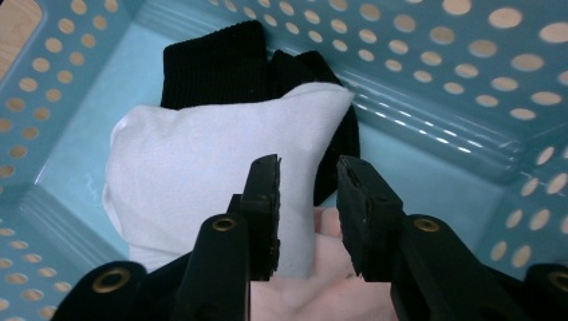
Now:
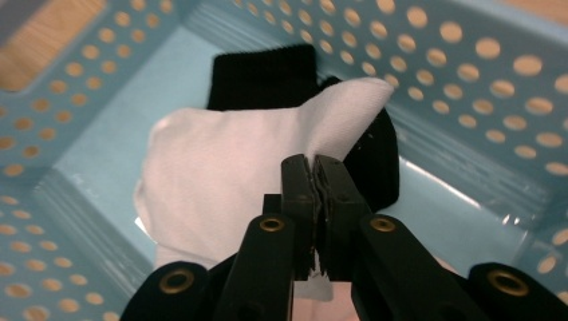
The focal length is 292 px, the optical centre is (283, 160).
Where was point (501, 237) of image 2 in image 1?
[474, 194]
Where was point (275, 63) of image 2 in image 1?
[221, 46]
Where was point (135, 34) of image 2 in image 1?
[85, 39]
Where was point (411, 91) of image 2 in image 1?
[361, 52]
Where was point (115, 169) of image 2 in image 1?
[90, 176]
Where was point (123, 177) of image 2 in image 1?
[98, 183]
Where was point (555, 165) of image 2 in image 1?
[519, 110]
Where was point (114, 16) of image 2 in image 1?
[57, 24]
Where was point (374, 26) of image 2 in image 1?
out of view
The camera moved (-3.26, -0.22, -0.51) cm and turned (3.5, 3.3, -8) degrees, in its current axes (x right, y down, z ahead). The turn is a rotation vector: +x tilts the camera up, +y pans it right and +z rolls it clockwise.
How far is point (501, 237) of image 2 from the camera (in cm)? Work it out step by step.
Same point in image 1: (474, 194)
Lens distortion: small
Corrected for the turn = (474, 194) rotated by (-3.5, -3.3, 8) degrees = (445, 235)
Parallax in x = 445 − 501 = -56 px
Pixels from centre = 445 − 283 = 162 px
Depth = (focal length × move right − pixels from centre × move ahead) ÷ parallax = (292 × (-3.26) − 162 × (-0.51)) ÷ (-56) = (-951.92 − (-82.62)) ÷ (-56) = -869.3 ÷ (-56) = 15.5 cm
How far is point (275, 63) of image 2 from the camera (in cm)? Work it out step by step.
Same point in image 1: (221, 46)
Lens distortion: small
Corrected for the turn = (221, 46) rotated by (-3.5, -3.3, 8) degrees = (220, 56)
Parallax in x = 220 − 275 = -55 px
Pixels from centre = 220 − 283 = -63 px
Depth = (focal length × move right − pixels from centre × move ahead) ÷ parallax = (292 × (-3.26) − (-63) × (-0.51)) ÷ (-55) = (-951.92 − 32.13) ÷ (-55) = -984.05 ÷ (-55) = 17.9 cm
